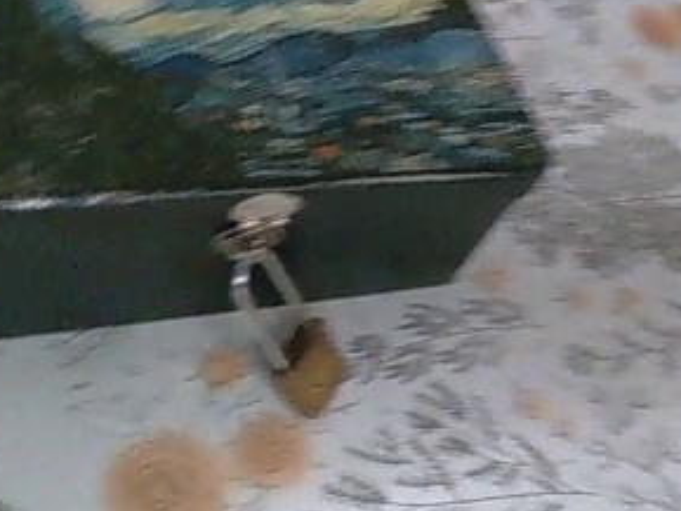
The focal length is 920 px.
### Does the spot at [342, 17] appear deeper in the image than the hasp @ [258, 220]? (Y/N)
Y.

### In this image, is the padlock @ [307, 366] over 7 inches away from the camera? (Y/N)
Y.

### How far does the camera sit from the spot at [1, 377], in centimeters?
About 32.6 centimeters.

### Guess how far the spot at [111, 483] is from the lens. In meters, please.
Estimated at 0.317 meters.

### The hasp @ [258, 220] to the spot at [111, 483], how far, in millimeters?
I'd say 104 millimeters.

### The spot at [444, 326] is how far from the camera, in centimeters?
40.3 centimeters from the camera.

